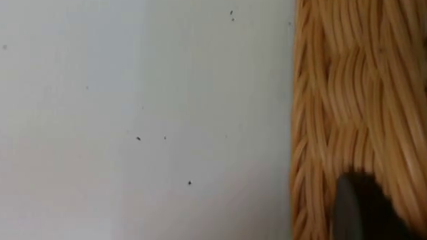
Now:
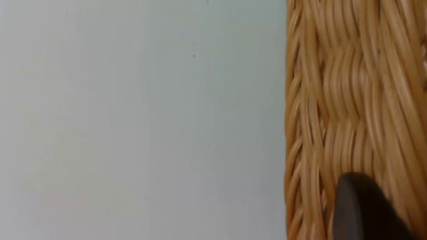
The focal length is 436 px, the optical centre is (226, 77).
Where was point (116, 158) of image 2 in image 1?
out of view
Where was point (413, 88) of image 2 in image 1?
moved
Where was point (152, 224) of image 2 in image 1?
out of view
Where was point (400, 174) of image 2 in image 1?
moved
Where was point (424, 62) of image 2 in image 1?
moved
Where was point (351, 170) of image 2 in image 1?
moved
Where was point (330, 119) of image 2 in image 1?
moved
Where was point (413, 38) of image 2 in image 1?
moved
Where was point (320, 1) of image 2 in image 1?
moved
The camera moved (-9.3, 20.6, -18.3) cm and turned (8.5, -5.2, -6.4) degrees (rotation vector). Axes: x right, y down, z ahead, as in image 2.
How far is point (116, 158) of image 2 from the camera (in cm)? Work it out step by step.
In image 1: out of view, so can't triangulate
Depth ≈ 23.1 cm
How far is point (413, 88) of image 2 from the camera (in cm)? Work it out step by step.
In image 1: it moved, so can't triangulate
Depth ≈ 10.7 cm
